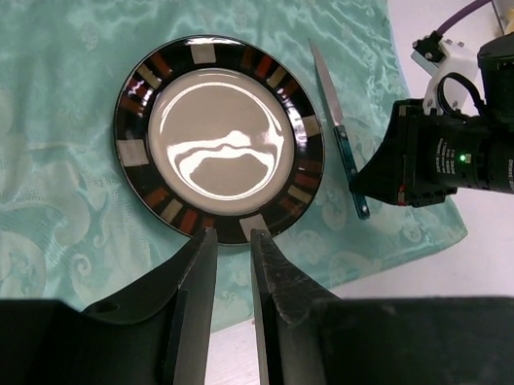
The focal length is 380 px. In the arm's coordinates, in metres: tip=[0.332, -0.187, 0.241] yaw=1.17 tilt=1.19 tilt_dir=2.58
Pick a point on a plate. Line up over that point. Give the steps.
Plate: pixel (218, 135)
Where the gripper would land: (153, 271)
Gap right in the picture: about 0.057 m
Gap up in the picture: about 0.139 m
Picture right, in the arm's axes = (cos(yaw), sin(yaw)) = (cos(1.17), sin(1.17)) = (0.390, 0.921)
Picture up, in the arm's axes = (-sin(yaw), cos(yaw)) = (-0.921, 0.390)
Move = gap right * picture right + gap up * picture up = 0.057 * (0.390, 0.921) + 0.139 * (-0.921, 0.390) = (-0.106, 0.107) m
Target = tip + move = (0.332, -0.187) + (-0.106, 0.107) = (0.226, -0.080) m
Distance to move = sqrt((-0.106)^2 + 0.107^2) = 0.151 m
Lined up to begin with (within 0.02 m)? 0.151 >= 0.02, so no
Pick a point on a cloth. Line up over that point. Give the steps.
Cloth: pixel (36, 48)
Where the gripper would land: (153, 271)
Gap right in the picture: about -0.120 m
Gap up in the picture: about 0.201 m
Picture right, in the arm's axes = (cos(yaw), sin(yaw)) = (cos(1.17), sin(1.17)) = (0.390, 0.921)
Picture up, in the arm's axes = (-sin(yaw), cos(yaw)) = (-0.921, 0.390)
Move = gap right * picture right + gap up * picture up = -0.120 * (0.390, 0.921) + 0.201 * (-0.921, 0.390) = (-0.232, -0.032) m
Target = tip + move = (0.332, -0.187) + (-0.232, -0.032) = (0.100, -0.219) m
Distance to move = sqrt((-0.232)^2 + (-0.032)^2) = 0.234 m
Lined up to begin with (within 0.02 m)? 0.234 >= 0.02, so no
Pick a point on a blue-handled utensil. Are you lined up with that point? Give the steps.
Blue-handled utensil: pixel (335, 113)
Where the gripper would land: (153, 271)
Gap right in the picture: about 0.207 m
Gap up in the picture: about 0.194 m
Picture right, in the arm's axes = (cos(yaw), sin(yaw)) = (cos(1.17), sin(1.17)) = (0.390, 0.921)
Picture up, in the arm's axes = (-sin(yaw), cos(yaw)) = (-0.921, 0.390)
Move = gap right * picture right + gap up * picture up = 0.207 * (0.390, 0.921) + 0.194 * (-0.921, 0.390) = (-0.098, 0.266) m
Target = tip + move = (0.332, -0.187) + (-0.098, 0.266) = (0.234, 0.079) m
Distance to move = sqrt((-0.098)^2 + 0.266^2) = 0.283 m
Lined up (within 0.02 m)? 0.283 >= 0.02, so no
